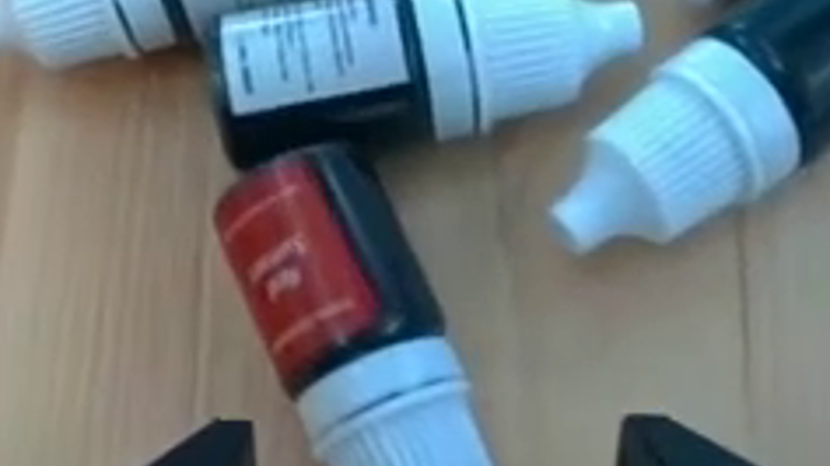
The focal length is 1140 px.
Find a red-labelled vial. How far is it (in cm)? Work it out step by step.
Position in the image: (327, 271)
Edge pixels: (302, 412), (448, 345)
Size in pixels = sqrt((448 - 302)^2 + (412 - 345)^2) = 161 px
Actual size ≈ 1.6 cm
Depth = focal length * actual size / size in pixels = 1140 * 1.6 / 161 = 11.3 cm
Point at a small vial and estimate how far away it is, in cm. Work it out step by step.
Position in the image: (383, 68)
Edge pixels: (210, 91), (641, 34)
Size in pixels = sqrt((641 - 210)^2 + (91 - 34)^2) = 435 px
Actual size ≈ 4.8 cm
Depth = focal length * actual size / size in pixels = 1140 * 4.8 / 435 = 12.6 cm
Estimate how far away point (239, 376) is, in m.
0.131
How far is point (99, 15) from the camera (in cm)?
13.1
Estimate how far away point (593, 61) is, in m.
0.125
